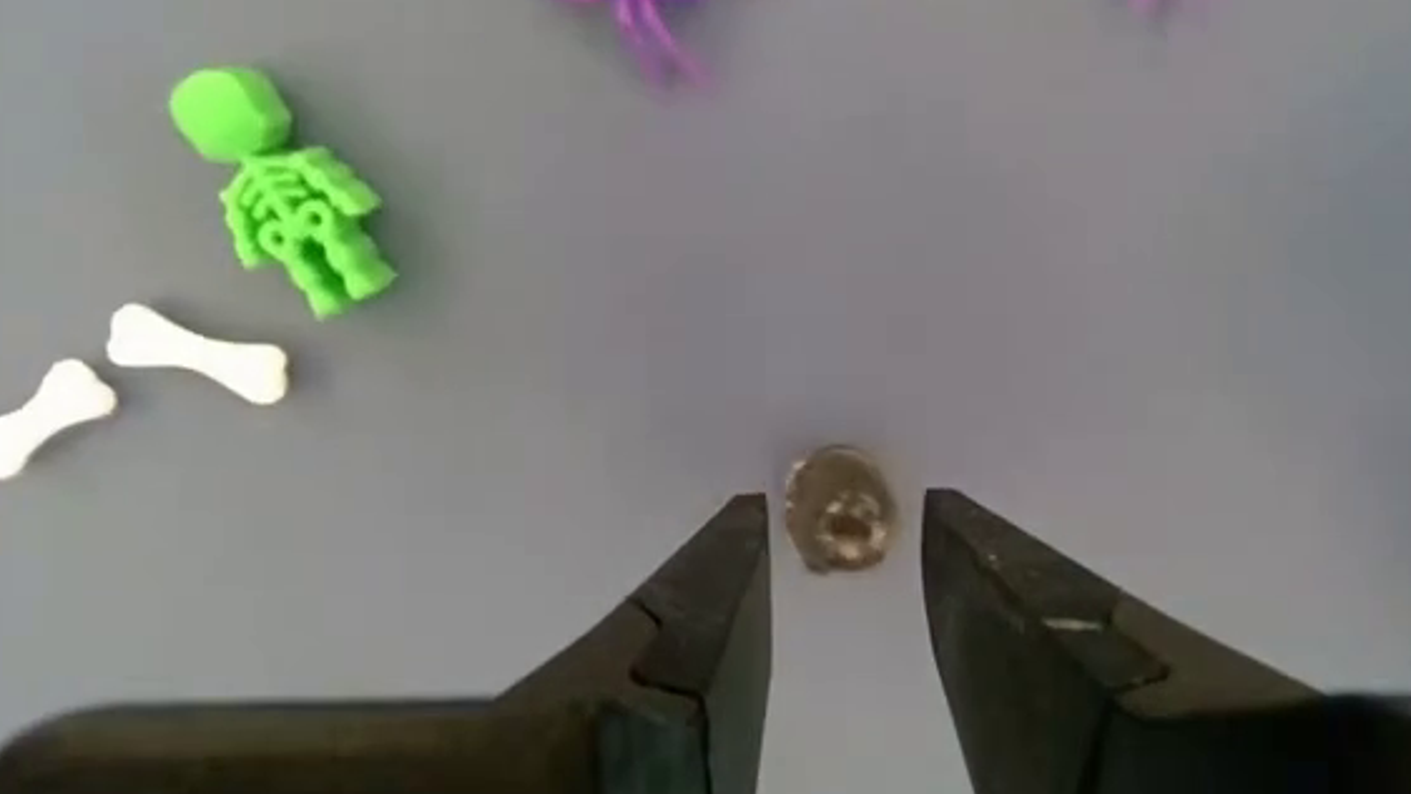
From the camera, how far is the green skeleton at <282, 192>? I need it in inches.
4.3

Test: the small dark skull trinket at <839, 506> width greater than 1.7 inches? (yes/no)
No.

